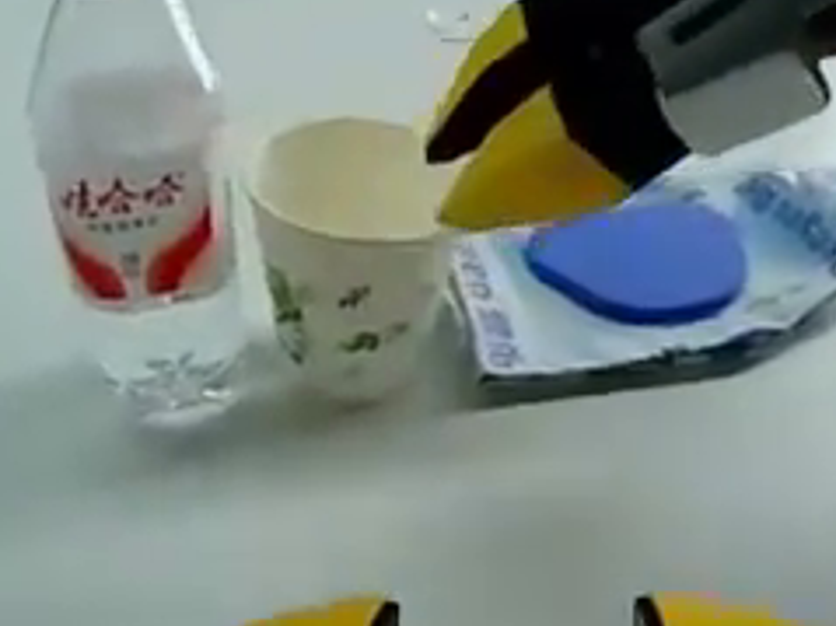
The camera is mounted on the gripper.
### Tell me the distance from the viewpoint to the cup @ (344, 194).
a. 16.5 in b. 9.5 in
b. 9.5 in

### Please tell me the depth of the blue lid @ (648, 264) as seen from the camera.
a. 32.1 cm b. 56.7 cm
a. 32.1 cm

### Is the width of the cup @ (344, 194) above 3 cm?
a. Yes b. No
a. Yes

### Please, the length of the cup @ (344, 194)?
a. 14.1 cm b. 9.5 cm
b. 9.5 cm

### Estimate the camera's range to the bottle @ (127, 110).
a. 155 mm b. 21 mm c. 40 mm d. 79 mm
a. 155 mm

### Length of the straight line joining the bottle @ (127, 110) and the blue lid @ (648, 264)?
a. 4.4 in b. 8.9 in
b. 8.9 in

